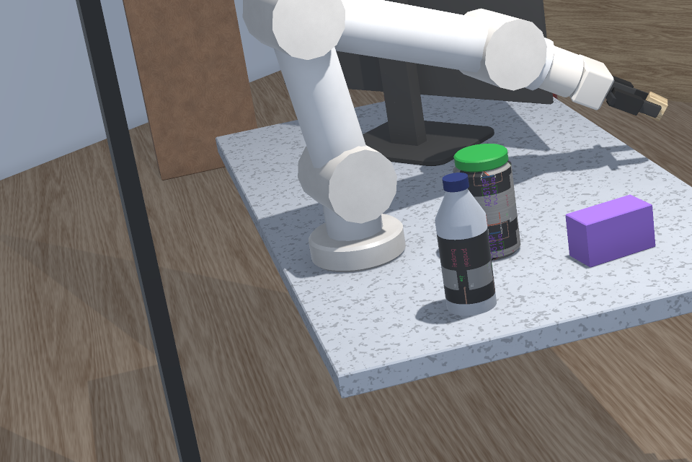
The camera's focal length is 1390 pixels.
The Euclidean distance from the spot at pixel (x=540, y=331) to the bottle at (x=464, y=250) measures 0.13 m.
The distance between the camera and the bottle at (x=464, y=250) comes out to 1.61 m.
Depth-wise, of the block at (x=610, y=230) and the spot at pixel (x=507, y=5), the nearer is the block at (x=610, y=230).
